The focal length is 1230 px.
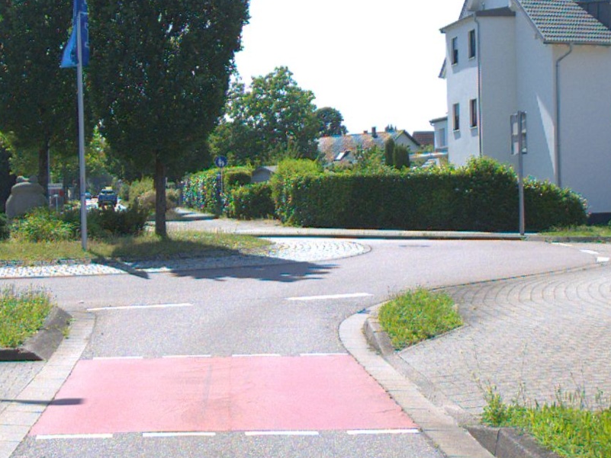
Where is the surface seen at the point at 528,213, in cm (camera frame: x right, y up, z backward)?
(785, 51, -4399)

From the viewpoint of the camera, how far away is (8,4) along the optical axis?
3397 cm

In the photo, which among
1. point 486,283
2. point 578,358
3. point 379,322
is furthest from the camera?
point 486,283

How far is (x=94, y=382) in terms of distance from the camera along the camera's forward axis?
10661mm

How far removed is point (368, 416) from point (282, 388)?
152 cm

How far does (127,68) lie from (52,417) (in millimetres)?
18713

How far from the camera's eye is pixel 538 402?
9029 millimetres

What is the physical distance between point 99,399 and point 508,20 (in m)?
44.3

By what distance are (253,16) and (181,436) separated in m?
20.9

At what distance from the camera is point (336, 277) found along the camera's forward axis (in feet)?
71.3

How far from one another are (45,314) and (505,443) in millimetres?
8511

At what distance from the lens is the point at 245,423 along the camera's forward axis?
8636 mm

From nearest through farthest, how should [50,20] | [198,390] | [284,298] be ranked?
[198,390] < [284,298] < [50,20]

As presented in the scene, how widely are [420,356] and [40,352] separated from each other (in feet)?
12.5

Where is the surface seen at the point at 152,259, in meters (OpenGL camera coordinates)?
(-3.16, -0.60, -25.29)

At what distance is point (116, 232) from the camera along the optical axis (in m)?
29.9

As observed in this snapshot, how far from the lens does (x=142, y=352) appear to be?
12.8m

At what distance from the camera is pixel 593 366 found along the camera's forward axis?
10.8 m

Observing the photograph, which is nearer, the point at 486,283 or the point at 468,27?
the point at 486,283

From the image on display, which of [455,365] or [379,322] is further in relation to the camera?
[379,322]

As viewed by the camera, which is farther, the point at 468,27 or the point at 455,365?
the point at 468,27

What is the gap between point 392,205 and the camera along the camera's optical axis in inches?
1779

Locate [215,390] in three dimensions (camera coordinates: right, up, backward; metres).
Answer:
(-0.75, -1.28, -10.22)
